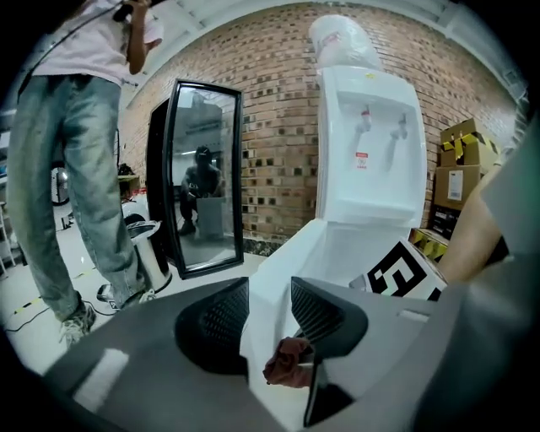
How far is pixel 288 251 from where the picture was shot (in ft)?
0.51

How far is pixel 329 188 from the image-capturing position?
29.1cm

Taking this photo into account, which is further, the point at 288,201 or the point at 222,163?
the point at 288,201

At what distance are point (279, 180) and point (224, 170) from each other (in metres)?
0.32

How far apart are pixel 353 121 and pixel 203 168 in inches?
24.74

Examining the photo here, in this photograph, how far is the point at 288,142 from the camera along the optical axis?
2.196 ft

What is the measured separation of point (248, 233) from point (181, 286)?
1.722 feet

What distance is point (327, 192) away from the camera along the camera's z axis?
0.966ft

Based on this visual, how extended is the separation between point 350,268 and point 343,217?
0.635 feet

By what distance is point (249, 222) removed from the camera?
86.5 cm

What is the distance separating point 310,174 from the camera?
67.1cm

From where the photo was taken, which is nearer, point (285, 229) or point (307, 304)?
point (307, 304)

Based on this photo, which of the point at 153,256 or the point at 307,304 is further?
the point at 153,256

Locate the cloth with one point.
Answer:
(286, 365)

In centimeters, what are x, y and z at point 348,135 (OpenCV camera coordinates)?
(20.8, -20.7, 26.6)

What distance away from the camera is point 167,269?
0.57m

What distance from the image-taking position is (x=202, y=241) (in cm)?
63.1

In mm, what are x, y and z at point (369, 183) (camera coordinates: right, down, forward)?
(265, -84, 280)
